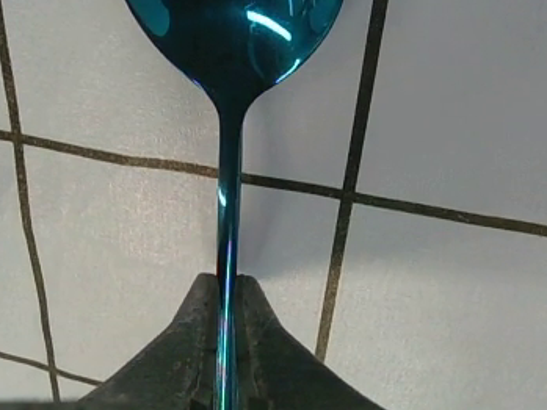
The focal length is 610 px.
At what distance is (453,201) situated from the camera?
133 millimetres

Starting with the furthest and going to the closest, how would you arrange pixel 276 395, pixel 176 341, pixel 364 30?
pixel 364 30 → pixel 176 341 → pixel 276 395

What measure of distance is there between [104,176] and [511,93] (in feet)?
0.305

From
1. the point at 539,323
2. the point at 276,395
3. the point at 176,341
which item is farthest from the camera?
the point at 539,323

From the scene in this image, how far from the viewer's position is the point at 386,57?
0.397 feet

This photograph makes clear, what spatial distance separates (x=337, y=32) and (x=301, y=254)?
0.177 ft

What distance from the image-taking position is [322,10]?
107 mm

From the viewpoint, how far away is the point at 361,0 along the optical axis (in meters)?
0.117

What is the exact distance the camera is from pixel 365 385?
0.544 ft

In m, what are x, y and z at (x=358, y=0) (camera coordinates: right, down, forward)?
(0.016, -0.038, 0.117)

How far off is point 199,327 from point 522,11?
0.080 metres

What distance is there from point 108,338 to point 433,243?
0.098 metres

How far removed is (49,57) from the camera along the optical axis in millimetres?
136

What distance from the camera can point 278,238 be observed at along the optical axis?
0.148 metres

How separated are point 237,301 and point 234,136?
0.108ft

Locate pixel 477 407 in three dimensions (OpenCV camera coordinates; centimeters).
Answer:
(5.3, 5.3, 16.1)

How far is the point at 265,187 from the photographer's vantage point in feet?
0.464

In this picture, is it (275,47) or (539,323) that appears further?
(539,323)

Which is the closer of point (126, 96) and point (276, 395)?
point (276, 395)

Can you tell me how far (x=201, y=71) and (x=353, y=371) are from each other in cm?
9.2

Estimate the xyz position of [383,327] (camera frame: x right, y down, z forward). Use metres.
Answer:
(0.027, 0.031, 0.155)

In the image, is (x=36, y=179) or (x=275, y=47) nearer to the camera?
(x=275, y=47)

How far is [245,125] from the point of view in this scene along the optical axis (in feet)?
0.441
